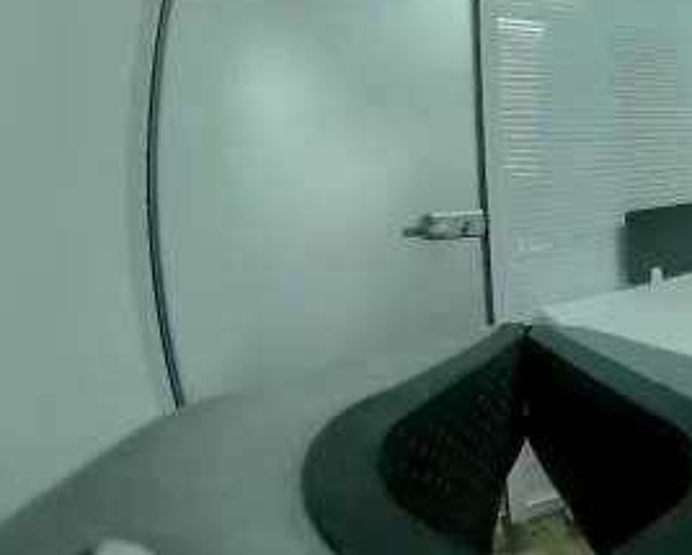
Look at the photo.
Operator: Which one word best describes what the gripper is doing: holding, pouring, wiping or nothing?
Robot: Nothing
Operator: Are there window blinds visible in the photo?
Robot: Yes, there are.
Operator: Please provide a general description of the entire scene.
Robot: The photo shows an indoor, office-like room with a pale, frosted-looking door that has a metallic handle. To the right are horizontal blinds, a white surface and a dark panel-like object. Dark gripper fingers with a textured inner surface extend into the foreground, above a smooth grey surface.
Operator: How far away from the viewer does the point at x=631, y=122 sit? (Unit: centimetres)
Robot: 87.6 centimeters
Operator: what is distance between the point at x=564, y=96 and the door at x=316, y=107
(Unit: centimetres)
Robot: 68.6 centimeters
